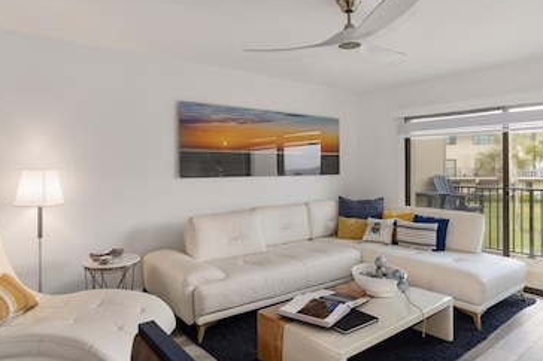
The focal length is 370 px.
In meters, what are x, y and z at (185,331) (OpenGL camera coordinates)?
(-0.66, -1.16, -2.91)

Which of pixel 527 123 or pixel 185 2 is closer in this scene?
pixel 185 2

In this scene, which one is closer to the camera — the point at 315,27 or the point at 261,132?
the point at 315,27

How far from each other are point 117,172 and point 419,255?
112 inches

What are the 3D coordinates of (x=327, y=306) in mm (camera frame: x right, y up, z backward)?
(346, -769, -2292)

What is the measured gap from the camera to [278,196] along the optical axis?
4404 millimetres

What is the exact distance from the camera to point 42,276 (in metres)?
2.99

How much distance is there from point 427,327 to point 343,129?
114 inches

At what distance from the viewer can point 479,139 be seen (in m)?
4.11

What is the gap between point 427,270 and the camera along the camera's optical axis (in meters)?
3.16

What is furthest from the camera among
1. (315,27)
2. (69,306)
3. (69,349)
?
(315,27)

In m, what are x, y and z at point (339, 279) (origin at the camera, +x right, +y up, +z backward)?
(0.65, -0.94, -3.54)

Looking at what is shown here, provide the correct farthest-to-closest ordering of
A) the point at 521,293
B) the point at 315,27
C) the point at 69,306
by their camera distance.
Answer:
the point at 521,293, the point at 315,27, the point at 69,306

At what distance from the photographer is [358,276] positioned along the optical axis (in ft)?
8.73

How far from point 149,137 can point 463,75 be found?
3376 mm

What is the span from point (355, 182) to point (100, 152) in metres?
3.33

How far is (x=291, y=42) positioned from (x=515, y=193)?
322 centimetres

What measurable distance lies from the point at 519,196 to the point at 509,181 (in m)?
0.63

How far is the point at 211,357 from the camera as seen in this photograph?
253 cm

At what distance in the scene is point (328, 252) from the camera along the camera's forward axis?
3.54 meters

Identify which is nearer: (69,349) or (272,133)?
(69,349)

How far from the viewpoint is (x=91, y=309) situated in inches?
87.9

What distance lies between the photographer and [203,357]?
8.32 ft
